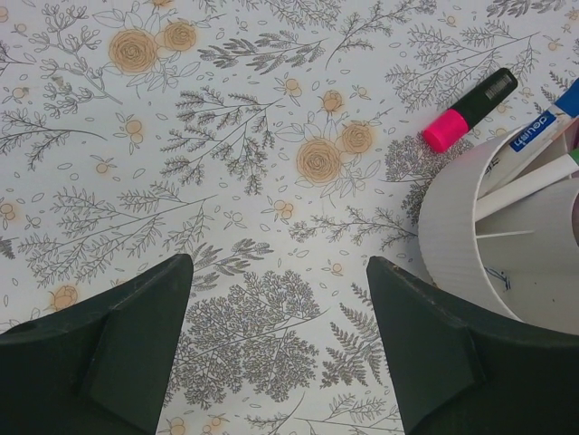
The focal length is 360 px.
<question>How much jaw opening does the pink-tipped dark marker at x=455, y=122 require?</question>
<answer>0.026 m</answer>
